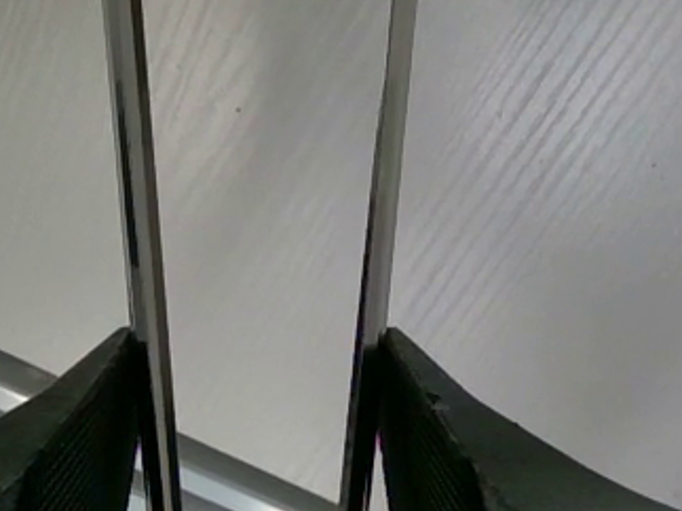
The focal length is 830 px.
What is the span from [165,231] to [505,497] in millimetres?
172

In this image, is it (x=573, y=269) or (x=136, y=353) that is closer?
(x=136, y=353)

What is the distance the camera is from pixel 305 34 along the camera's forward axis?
0.701 feet

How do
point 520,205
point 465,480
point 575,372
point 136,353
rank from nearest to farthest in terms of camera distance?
1. point 465,480
2. point 136,353
3. point 520,205
4. point 575,372

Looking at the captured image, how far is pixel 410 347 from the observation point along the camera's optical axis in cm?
13.6

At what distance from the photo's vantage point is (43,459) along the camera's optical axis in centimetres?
8.6

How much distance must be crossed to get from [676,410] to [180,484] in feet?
0.518

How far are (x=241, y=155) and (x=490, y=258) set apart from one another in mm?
76

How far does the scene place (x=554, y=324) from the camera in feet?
0.815

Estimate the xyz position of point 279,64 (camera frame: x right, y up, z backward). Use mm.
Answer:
(-16, 51, -217)

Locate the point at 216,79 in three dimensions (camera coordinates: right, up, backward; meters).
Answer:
(-0.034, 0.047, -0.218)

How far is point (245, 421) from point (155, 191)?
0.081 metres

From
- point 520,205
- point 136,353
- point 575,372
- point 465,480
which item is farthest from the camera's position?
point 575,372

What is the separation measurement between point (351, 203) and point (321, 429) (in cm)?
7.7

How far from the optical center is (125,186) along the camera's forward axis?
9.12 inches

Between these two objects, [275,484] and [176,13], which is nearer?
[176,13]

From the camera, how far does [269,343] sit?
9.94 inches

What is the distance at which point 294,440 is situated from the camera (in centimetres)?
26.7

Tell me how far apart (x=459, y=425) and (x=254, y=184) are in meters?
0.140

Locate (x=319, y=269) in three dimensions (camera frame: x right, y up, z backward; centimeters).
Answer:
(-0.7, -0.4, -24.2)

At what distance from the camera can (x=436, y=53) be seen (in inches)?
8.48

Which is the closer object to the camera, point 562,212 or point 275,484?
point 562,212

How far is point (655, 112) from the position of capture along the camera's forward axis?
8.72 inches
